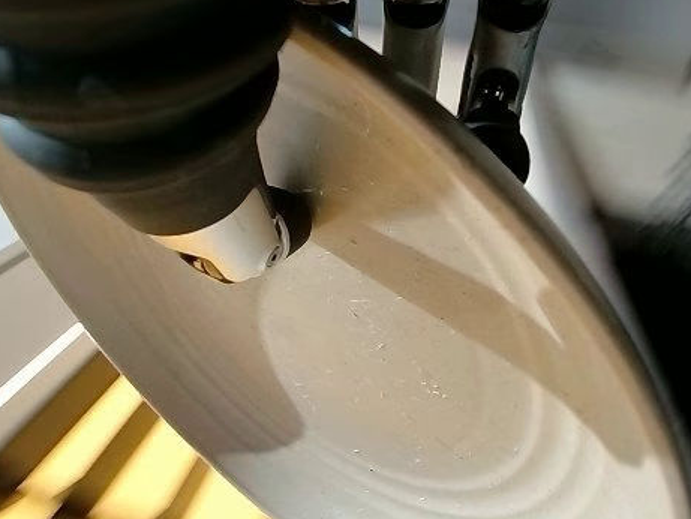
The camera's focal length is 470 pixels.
If I'm looking through this camera, how far away is the point at (x=242, y=177)? (Unit: inches)
3.5
If I'm looking through this camera, how far away is the point at (x=257, y=273)? (Unit: inches)
4.9
If I'm looking through this camera, how far away is the point at (x=338, y=173)? (Unit: inches)
4.4
If I'm looking through this camera, how far away is the point at (x=288, y=366)? (Unit: inches)
8.1
If I'm looking through this camera, how far away is the point at (x=335, y=399)? (Unit: inches)
7.8
If I'm looking through this camera, how far away is the point at (x=51, y=248)? (Unit: inches)
7.4
